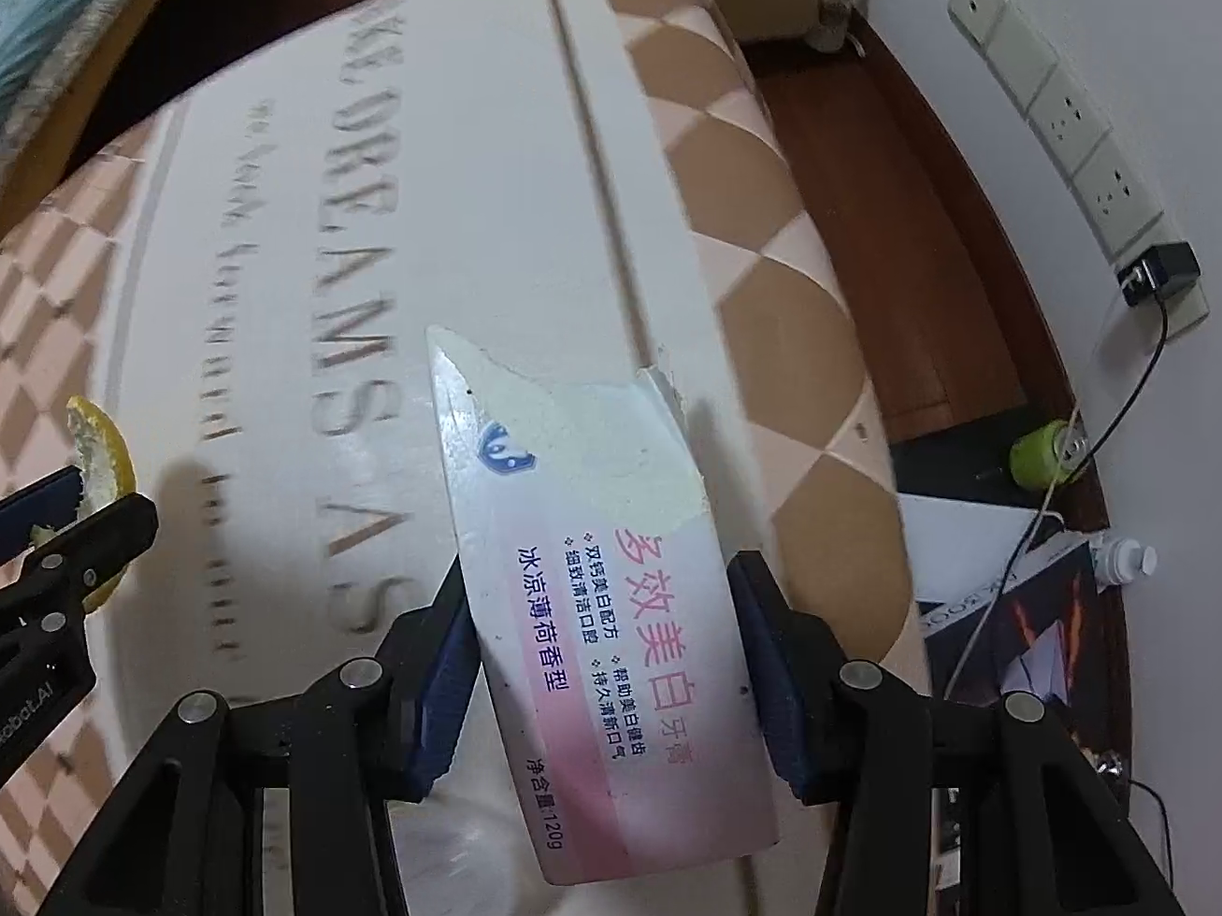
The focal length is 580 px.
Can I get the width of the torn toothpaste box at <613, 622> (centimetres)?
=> About 4.3 centimetres
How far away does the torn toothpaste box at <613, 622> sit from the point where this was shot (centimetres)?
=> About 8.8 centimetres
